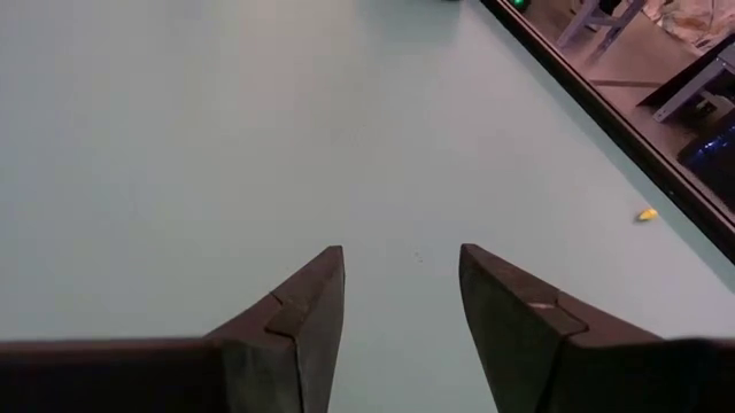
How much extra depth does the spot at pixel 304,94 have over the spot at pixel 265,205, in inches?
Around 3 in, I think.

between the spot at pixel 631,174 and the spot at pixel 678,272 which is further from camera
That would be the spot at pixel 631,174.

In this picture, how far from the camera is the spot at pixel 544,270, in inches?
9 in or so.

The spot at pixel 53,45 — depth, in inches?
About 9 in.

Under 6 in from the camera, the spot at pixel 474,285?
yes

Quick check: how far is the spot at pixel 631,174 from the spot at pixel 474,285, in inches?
roughly 13 in

